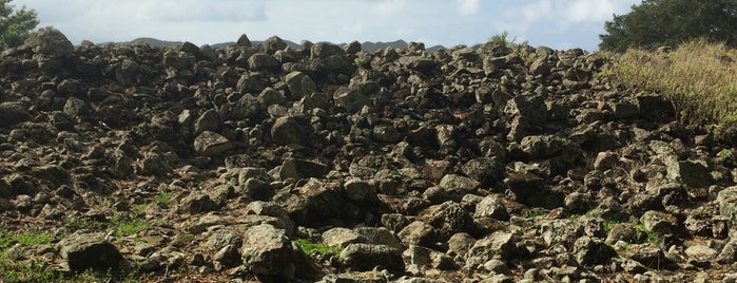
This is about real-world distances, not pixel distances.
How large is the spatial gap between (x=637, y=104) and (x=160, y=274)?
9725 mm

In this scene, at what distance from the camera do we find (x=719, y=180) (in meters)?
9.84

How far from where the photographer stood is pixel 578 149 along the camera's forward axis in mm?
11312

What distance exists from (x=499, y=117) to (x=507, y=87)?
5.02 ft

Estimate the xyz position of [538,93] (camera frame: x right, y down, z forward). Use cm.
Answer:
(355, -100, 1349)

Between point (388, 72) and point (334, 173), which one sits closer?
point (334, 173)

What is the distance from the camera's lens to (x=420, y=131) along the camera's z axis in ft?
39.8

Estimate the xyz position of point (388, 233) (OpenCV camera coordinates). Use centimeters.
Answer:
(24, 109, 762)

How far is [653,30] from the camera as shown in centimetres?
3212

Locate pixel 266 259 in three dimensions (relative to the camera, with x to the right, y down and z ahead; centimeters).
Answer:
(-94, 108, 593)

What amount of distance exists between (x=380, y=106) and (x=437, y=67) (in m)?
2.99

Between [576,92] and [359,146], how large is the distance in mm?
5105

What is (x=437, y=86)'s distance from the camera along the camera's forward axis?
1451cm

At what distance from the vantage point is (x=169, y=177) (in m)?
11.0

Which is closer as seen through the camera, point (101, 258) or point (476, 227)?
point (101, 258)

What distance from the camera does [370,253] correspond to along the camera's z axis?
6473mm

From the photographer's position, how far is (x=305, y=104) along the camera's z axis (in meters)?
13.4

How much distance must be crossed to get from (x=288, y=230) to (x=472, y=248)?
2.21 metres

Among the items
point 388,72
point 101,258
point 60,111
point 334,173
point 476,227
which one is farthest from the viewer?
point 388,72

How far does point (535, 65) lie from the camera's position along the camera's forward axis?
15180 millimetres

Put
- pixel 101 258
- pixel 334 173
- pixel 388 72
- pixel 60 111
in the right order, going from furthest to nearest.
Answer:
pixel 388 72 > pixel 60 111 > pixel 334 173 > pixel 101 258

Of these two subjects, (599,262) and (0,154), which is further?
(0,154)

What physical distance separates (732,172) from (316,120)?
7326mm
